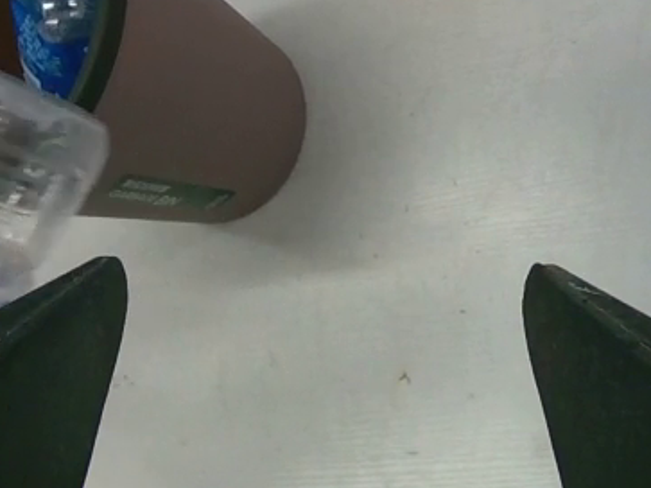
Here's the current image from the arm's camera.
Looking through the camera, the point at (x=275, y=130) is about 48.7 centimeters away.
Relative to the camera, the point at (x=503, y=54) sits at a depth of 47.6 centimeters.
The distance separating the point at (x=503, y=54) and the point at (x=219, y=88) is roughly 20.1 centimeters.
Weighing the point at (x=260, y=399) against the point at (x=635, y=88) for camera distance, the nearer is the point at (x=635, y=88).
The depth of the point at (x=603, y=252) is 44.4 centimeters.
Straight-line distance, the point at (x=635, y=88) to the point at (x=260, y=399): 33.9 centimeters.
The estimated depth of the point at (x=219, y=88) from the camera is 40.6 centimeters.
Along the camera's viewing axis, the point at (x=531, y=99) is 46.7 centimeters out.
